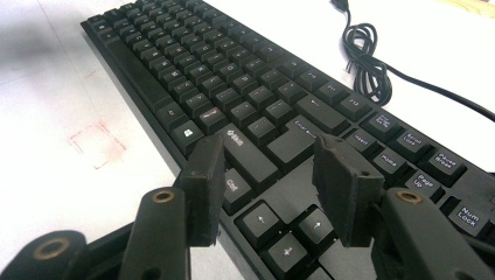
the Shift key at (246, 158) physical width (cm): 1.8
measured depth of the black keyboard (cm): 19.2
